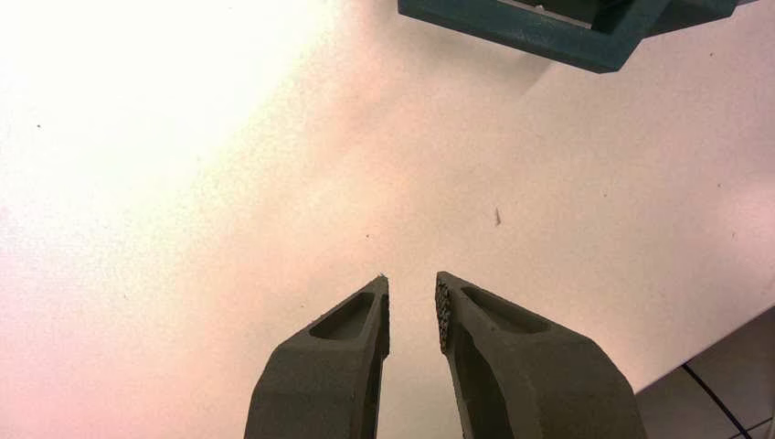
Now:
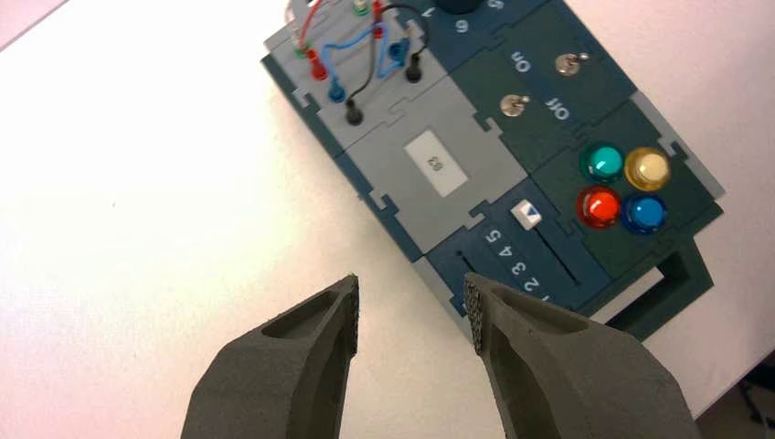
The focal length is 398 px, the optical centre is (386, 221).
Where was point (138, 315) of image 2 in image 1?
[117, 254]
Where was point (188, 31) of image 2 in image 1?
out of view
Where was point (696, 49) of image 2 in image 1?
out of view
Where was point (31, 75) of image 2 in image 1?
out of view
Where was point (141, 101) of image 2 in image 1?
out of view
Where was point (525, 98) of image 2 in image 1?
out of view
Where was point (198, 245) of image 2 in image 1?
[163, 171]
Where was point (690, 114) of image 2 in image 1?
out of view
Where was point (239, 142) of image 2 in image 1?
[182, 23]
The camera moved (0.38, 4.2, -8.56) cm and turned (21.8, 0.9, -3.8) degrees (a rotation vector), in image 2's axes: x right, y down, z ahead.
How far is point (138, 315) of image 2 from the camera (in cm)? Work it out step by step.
Match in image 1: (117, 254)
Lens distortion: small
With the camera's turn undone = (117, 254) rotated by (-21.8, -0.9, 3.8) degrees = (72, 399)
Disparity in y = 399 - 315 = 84 px
Pixels from centre = 399 - 221 = 178 px
Depth = (focal length * move down - pixels from centre * move ahead) / disparity = (398 * 4.2 - 178 * (-8.56)) / 84 = (1671.6 - (-1523.68)) / 84 = 3195.28 / 84 = 38.0 cm
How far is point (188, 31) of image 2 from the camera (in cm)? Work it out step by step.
Match in image 1: out of view, so can't triangulate
Depth ~ 40.2 cm
